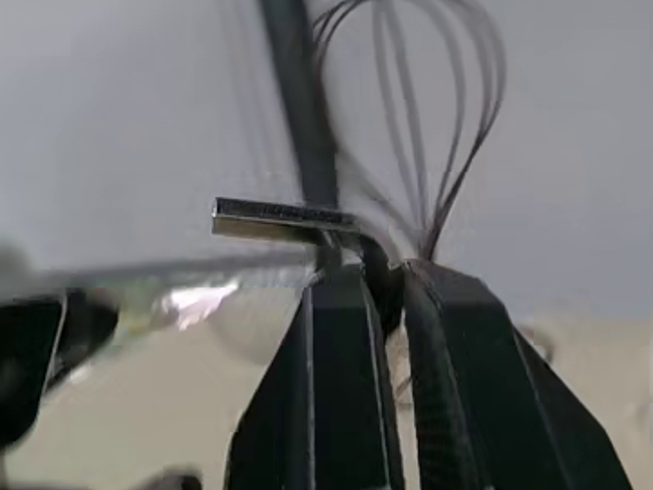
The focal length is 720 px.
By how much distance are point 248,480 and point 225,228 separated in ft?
0.195

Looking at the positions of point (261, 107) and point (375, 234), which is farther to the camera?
point (261, 107)

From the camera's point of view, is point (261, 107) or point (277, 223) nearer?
point (277, 223)

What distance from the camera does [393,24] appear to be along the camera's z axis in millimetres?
777

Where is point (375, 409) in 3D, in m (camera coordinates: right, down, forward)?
(0.005, 0.015, 0.067)

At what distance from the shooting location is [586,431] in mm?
68

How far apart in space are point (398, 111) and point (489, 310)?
74.2 cm

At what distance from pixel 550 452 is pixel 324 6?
0.802m

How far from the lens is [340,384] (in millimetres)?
69

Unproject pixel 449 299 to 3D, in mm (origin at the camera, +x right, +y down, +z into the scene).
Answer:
(14, 6, 80)

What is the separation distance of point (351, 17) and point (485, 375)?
0.776 m

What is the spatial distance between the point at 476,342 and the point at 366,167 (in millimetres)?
778

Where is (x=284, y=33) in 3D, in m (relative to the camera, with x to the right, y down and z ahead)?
(-0.049, -0.247, 0.837)

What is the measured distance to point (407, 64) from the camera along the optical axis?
2.551ft

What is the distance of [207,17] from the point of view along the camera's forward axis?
34.41 inches

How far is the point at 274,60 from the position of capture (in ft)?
2.792

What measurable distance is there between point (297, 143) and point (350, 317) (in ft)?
2.644

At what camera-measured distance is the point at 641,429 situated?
0.418m

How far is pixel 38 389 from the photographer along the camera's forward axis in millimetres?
151

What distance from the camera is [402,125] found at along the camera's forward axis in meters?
0.806
